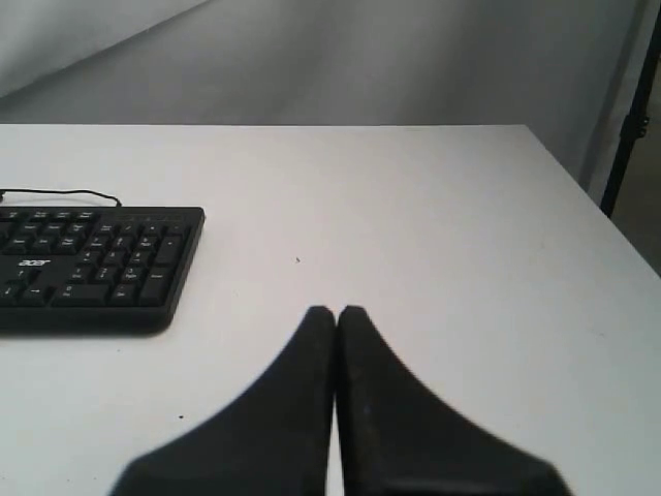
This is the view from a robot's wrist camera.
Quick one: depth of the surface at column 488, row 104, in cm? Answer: 97.6 cm
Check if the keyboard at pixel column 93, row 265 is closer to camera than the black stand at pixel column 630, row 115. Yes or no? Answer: yes
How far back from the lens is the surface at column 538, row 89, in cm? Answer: 97.3 cm
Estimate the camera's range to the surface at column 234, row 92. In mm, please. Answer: 906 mm
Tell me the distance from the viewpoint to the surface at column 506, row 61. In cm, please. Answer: 93.6 cm
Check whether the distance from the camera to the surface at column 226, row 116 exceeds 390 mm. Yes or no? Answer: yes
